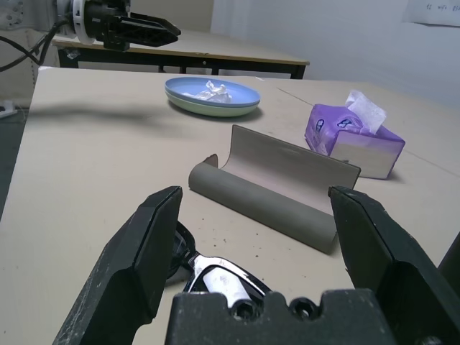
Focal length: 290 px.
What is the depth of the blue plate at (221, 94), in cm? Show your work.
True span ~ 18.2 cm
Edges: (165, 85), (259, 100)
Apparent span = sqrt((259 - 165)**2 + (100 - 85)**2) = 95 px
Distance from the camera = focal length * true span / apparent span = 290 * 18.2 / 95 = 55.6 cm
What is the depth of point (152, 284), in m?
0.09
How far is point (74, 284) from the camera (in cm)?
17.7
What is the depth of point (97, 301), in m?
0.07
